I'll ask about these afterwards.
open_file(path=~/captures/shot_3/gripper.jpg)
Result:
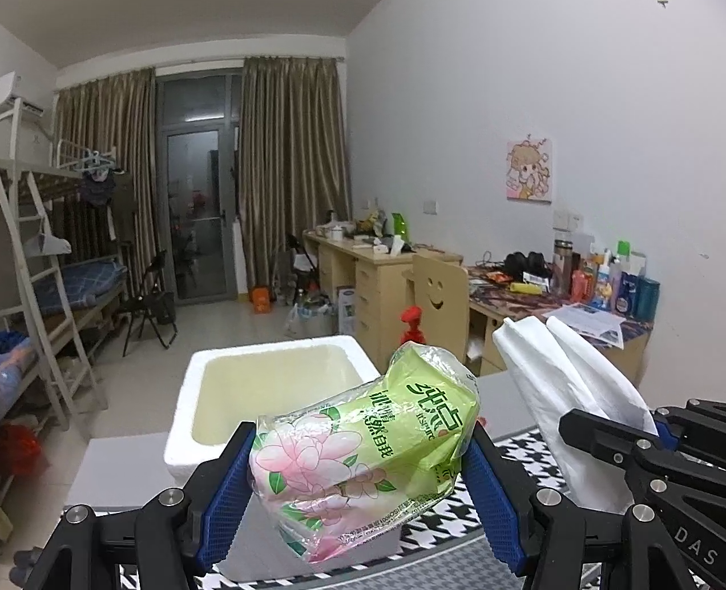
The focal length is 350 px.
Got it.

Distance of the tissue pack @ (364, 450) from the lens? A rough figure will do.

About 94mm

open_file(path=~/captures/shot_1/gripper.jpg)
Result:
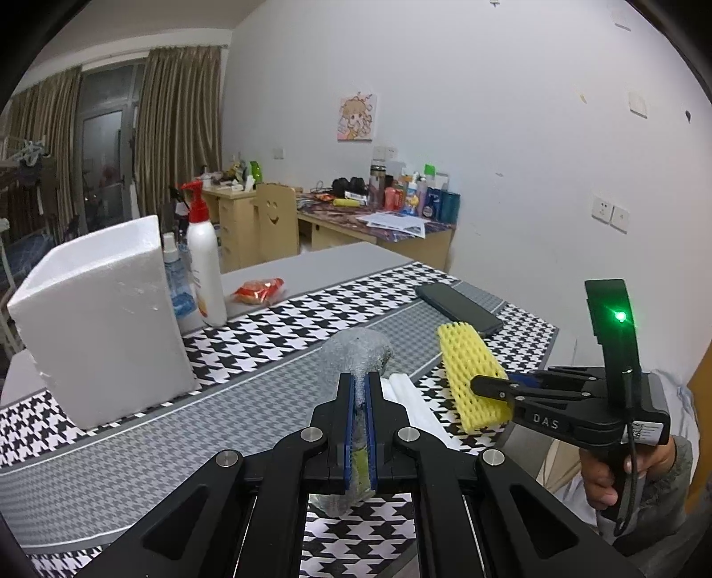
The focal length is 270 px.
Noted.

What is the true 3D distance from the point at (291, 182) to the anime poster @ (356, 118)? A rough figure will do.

About 835mm

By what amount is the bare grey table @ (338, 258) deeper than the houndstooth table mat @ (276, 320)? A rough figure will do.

About 236mm

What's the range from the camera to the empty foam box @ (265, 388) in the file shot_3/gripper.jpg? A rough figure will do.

About 353mm

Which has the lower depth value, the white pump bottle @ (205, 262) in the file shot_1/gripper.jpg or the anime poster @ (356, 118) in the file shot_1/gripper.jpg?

The white pump bottle

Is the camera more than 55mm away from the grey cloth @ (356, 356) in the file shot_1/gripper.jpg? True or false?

True

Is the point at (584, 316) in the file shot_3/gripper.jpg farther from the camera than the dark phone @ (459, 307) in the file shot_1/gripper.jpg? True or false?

True

